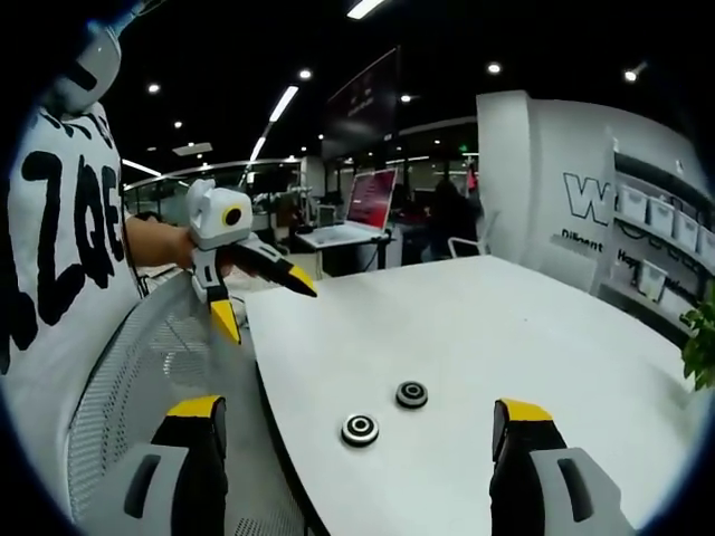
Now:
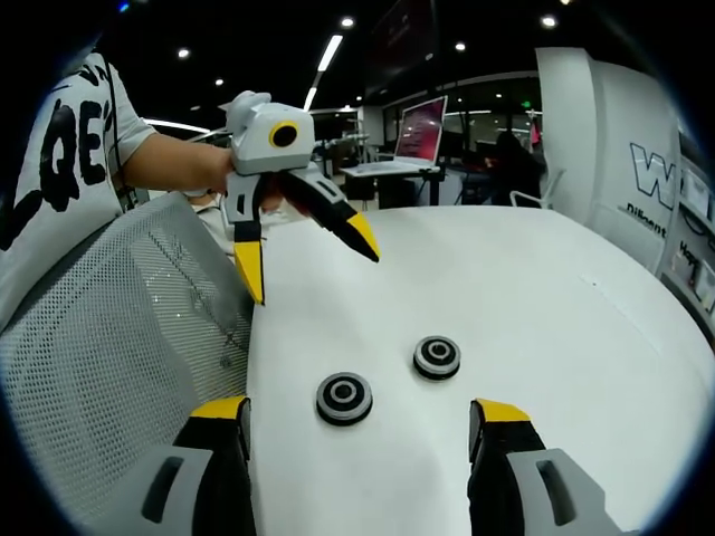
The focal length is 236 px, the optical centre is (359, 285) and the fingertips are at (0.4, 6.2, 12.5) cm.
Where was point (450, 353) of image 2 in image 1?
[420, 391]
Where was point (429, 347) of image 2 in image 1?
[406, 389]
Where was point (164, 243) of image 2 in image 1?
[178, 325]
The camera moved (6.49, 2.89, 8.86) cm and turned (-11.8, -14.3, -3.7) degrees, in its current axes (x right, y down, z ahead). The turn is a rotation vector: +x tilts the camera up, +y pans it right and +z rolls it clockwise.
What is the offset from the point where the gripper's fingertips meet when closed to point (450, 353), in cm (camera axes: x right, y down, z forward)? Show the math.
In image 1: (420, 391)
Lens distortion: small
Without the rotation = (420, 391) rotated by (11.8, 14.3, 3.7) degrees = (476, 349)
Disparity in x = 476 - 450 = 26 px
Pixels from centre = 476 - 359 = 117 px
Depth = (focal length * move right - pixels from centre * move ahead) / disparity = (236 * 6.49 - 117 * 8.86) / 26 = (1531.64 - 1036.62) / 26 = 495.02 / 26 = 19.0 cm
Right of the camera: about 8.0 cm
Down from the camera: about 6.0 cm
Offset = (right, down, depth) - fingertips = (8.0, 6.0, 19.0) - (0.4, 6.2, 12.5) = (7.6, -0.2, 6.5) cm
Between the fingers? no
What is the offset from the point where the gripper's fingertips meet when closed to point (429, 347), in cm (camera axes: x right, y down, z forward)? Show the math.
In image 1: (406, 389)
Lens distortion: small
Without the rotation = (406, 389) rotated by (11.8, 14.3, 3.7) degrees = (461, 345)
Disparity in x = 461 - 429 = 32 px
Pixels from centre = 461 - 359 = 102 px
Depth = (focal length * move right - pixels from centre * move ahead) / disparity = (236 * 6.49 - 102 * 8.86) / 32 = (1531.64 - 903.72) / 32 = 627.92 / 32 = 19.6 cm
Right of the camera: about 6.1 cm
Down from the camera: about 5.5 cm
Offset = (right, down, depth) - fingertips = (6.1, 5.5, 19.6) - (0.4, 6.2, 12.5) = (5.7, -0.7, 7.1) cm
Between the fingers? no
